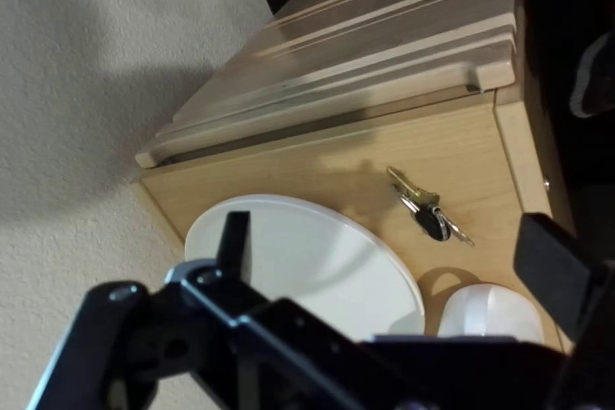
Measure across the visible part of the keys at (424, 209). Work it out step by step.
Actual size ≈ 2.6 cm
Opposite edges: (413, 218), (439, 199)
Size in pixels = √((439 − 413)² + (218 − 199)²) = 32 px
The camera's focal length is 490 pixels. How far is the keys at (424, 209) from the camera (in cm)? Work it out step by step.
Depth = focal length × actual size ÷ size in pixels = 490 × 2.6 ÷ 32 = 39.8 cm
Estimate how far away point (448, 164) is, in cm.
37.7
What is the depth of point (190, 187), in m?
0.51
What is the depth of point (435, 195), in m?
0.40
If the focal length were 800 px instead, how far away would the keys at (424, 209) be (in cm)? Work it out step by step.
Depth = focal length × actual size ÷ size in pixels = 800 × 2.6 ÷ 32 = 65.0 cm
